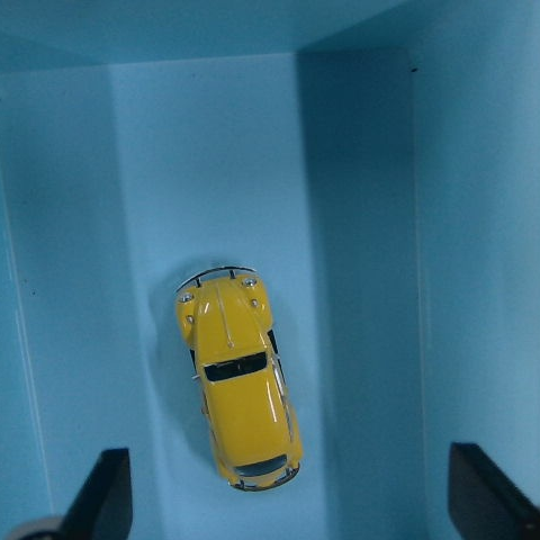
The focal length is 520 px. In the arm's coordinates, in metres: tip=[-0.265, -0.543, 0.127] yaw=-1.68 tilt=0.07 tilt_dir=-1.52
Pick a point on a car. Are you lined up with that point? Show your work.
Car: at (224, 315)
Going straight down, the gripper lands at: (261, 381)
Offset right in the picture ≈ -0.015 m
Offset up in the picture ≈ 0.030 m
Picture right, in the arm's axes = (cos(yaw), sin(yaw)) = (cos(-1.68), sin(-1.68)) = (-0.109, -0.994)
Picture up, in the arm's axes = (-sin(yaw), cos(yaw)) = (0.994, -0.109)
Move = offset right × picture right + offset up × picture up = -0.015 × (-0.109, -0.994) + 0.030 × (0.994, -0.109) = (0.031, 0.012) m
Target = tip + move = (-0.265, -0.543) + (0.031, 0.012) = (-0.234, -0.531) m
Distance to move = √(0.031² + 0.012²) = 0.033 m
Lined up (within 0.02 m)? 0.033 ≥ 0.02, so no
